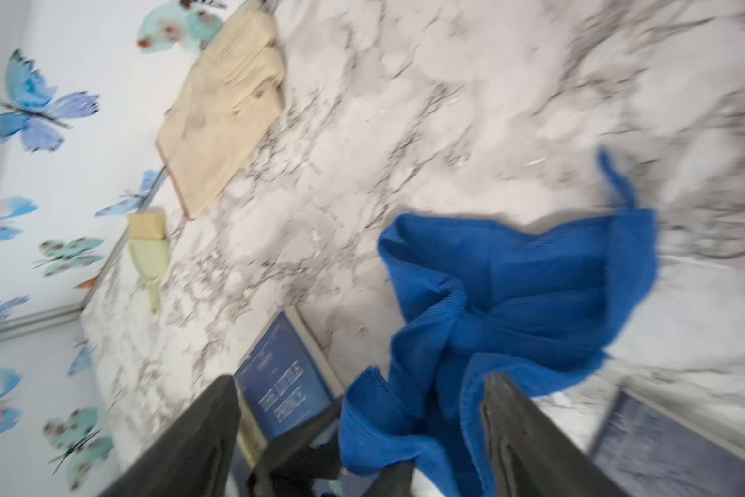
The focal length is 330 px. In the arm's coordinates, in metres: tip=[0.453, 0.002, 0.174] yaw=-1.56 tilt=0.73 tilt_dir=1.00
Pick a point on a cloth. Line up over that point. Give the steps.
Cloth: at (513, 290)
Where the gripper would land: (491, 274)
Gap right in the image ~ 0.013 m
Gap up in the image ~ -0.008 m
Image right, in the arm's axes = (cos(yaw), sin(yaw)) = (cos(-1.56), sin(-1.56)) = (0.011, -1.000)
Image up, in the arm's axes = (-sin(yaw), cos(yaw)) = (1.000, 0.011)
Move = gap right * image right + gap up * image up = 0.013 * (0.011, -1.000) + (-0.008) * (1.000, 0.011) = (-0.008, -0.013) m
Goal = tip + move = (0.453, 0.002) + (-0.008, -0.013) = (0.445, -0.011) m
Distance to move = sqrt((-0.008)**2 + (-0.013)**2) = 0.015 m
Already lined up (within 0.02 m)? 0.015 < 0.02, so yes
